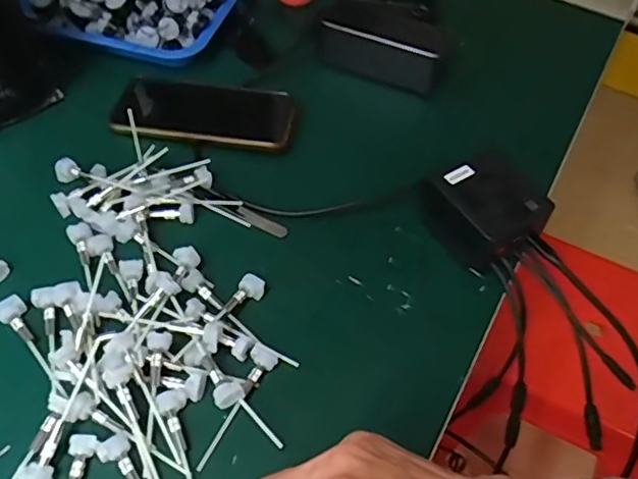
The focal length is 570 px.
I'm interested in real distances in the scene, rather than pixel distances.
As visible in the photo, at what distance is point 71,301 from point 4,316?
0.153 feet

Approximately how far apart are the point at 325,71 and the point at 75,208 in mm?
318

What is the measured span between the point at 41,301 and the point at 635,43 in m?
2.338

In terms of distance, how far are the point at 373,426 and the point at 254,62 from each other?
0.420 metres

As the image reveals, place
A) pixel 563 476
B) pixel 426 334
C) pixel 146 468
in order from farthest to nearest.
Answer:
pixel 563 476, pixel 426 334, pixel 146 468

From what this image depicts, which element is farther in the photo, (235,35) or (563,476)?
(563,476)

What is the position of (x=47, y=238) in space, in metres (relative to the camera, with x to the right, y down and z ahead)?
(-0.207, 0.000, 0.432)

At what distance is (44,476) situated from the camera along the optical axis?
32.7 centimetres

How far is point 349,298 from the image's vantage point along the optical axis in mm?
436

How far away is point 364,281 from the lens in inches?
17.49

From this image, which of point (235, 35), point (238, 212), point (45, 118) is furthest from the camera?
point (235, 35)

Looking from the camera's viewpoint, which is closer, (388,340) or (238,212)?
(388,340)

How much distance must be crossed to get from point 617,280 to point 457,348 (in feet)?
1.838

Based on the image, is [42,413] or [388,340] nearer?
[42,413]

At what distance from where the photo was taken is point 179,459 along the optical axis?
34.4cm

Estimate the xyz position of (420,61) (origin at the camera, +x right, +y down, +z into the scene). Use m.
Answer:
(0.103, -0.180, 0.574)

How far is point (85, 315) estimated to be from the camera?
15.04 inches

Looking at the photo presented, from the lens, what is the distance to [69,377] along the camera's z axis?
35.7 centimetres

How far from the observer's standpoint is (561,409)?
2.293ft

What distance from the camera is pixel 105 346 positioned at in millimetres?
366

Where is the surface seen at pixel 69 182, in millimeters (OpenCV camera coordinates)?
(-207, -47, 470)

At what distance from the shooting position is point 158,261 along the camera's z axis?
43.1cm

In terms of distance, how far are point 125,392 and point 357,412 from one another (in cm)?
14.7
